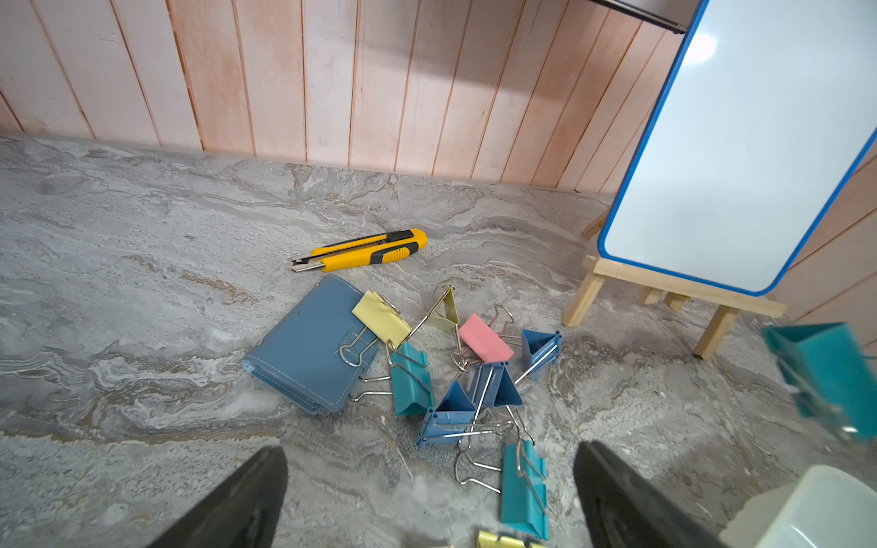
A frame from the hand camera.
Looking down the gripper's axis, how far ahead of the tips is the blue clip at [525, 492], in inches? About 2.6 in
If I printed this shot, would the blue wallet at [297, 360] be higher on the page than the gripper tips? Yes
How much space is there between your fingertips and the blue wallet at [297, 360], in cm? About 16.7 cm
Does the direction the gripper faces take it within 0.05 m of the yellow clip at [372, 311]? No
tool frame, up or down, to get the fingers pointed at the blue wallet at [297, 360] Down
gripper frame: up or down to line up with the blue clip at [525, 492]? Down
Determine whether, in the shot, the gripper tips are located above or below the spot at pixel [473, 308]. Below
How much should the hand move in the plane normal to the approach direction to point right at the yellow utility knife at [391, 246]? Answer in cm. Left by 4.4 cm, then down by 3.5 cm
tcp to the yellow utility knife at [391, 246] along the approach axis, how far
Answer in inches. About 10.1 in
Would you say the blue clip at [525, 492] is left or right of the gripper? Right
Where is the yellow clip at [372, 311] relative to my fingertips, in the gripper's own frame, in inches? Left by 2.0 in, then down by 2.1 in, then forward by 6.4 in
